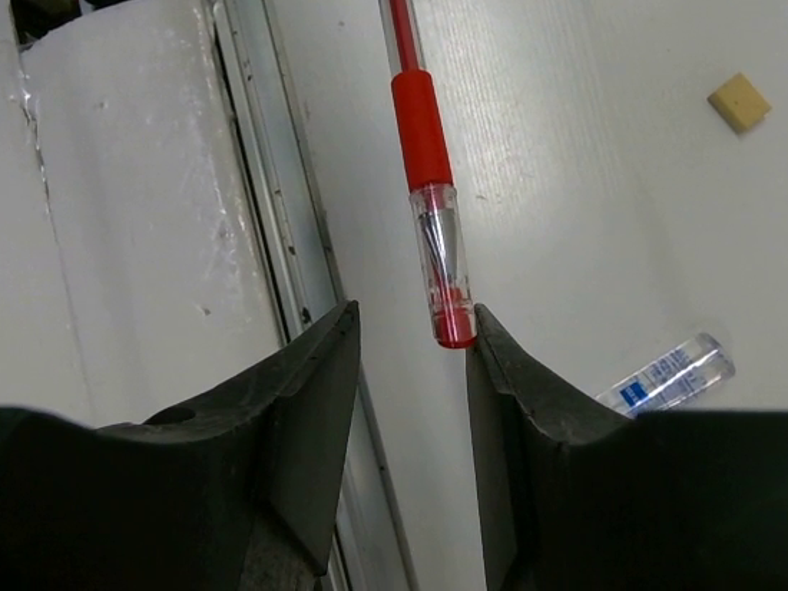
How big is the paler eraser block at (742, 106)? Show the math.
Actual size ≈ 3.4 cm
Endpoints: (723, 84), (757, 124)
Size in pixels = √((757 − 723)² + (124 − 84)²) = 52 px
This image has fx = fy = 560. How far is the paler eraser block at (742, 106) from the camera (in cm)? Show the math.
Distance = focal length × actual size / size in pixels = 560 × 3.4 / 52 = 36.6 cm
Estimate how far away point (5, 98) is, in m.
0.422
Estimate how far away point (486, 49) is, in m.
0.392
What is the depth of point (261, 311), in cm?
39.1
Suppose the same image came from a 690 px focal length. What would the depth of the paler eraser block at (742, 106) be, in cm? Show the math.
Distance = focal length × actual size / size in pixels = 690 × 3.4 / 52 = 45.1 cm
